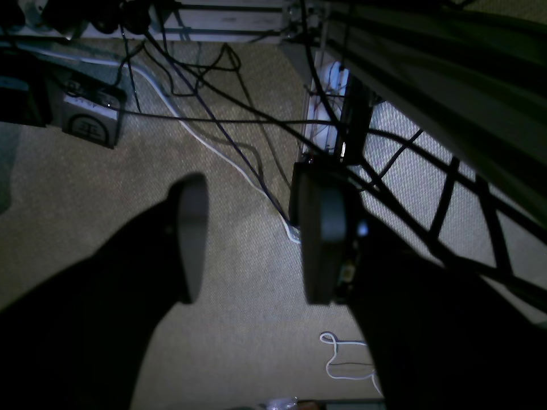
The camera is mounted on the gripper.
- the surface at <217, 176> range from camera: 73.4cm.
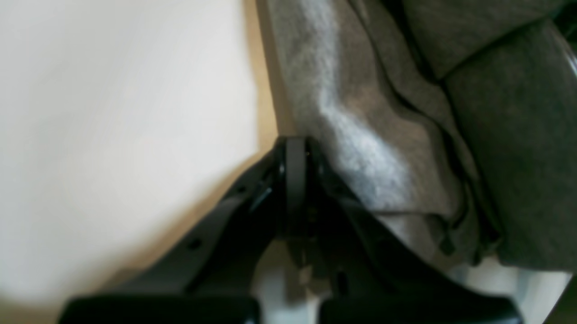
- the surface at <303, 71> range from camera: 11.0cm.
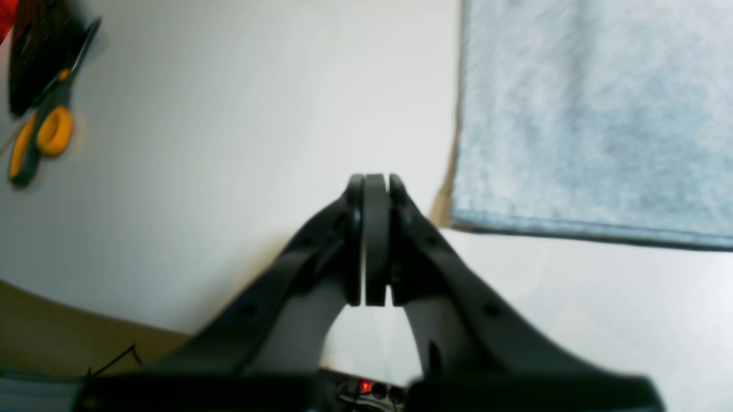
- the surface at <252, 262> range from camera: 18.5cm.
